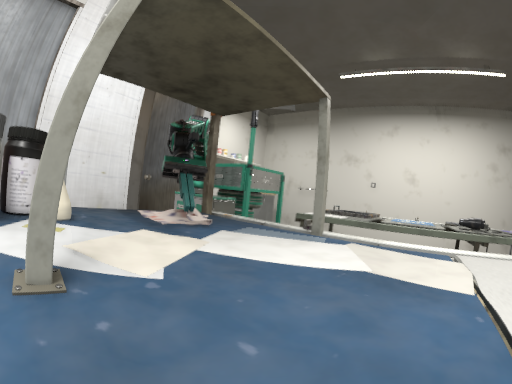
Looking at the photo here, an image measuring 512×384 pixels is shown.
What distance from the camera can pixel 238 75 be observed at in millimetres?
587

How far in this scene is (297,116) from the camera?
16.244 feet

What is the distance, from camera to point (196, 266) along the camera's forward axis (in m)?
0.277

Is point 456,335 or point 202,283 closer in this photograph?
point 456,335

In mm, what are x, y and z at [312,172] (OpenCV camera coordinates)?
(1135, -392, 4662)

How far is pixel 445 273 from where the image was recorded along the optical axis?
281 millimetres

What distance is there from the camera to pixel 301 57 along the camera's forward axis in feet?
9.159

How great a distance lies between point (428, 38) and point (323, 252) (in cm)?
282.5

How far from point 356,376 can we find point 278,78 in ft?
2.081

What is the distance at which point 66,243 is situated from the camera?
250 mm

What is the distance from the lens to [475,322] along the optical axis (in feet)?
0.414

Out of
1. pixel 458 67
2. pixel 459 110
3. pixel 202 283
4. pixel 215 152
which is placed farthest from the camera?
pixel 459 110

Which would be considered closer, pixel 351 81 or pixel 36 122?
pixel 36 122

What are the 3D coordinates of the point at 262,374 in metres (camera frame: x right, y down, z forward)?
(0.004, 0.099, 0.102)

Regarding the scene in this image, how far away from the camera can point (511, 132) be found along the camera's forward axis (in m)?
2.236

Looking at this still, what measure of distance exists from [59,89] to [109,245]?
1.479 meters

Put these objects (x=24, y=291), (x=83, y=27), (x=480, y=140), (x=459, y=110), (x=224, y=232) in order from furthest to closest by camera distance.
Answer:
(x=459, y=110) → (x=480, y=140) → (x=83, y=27) → (x=224, y=232) → (x=24, y=291)

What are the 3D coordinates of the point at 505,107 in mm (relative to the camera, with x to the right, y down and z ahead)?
(4217, -1428, 2203)

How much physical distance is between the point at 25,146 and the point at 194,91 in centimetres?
53.8

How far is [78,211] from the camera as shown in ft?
1.658

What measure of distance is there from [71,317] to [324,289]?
23.9 cm

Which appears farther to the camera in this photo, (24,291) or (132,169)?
(132,169)

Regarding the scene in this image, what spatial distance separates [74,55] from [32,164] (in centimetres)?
135.9
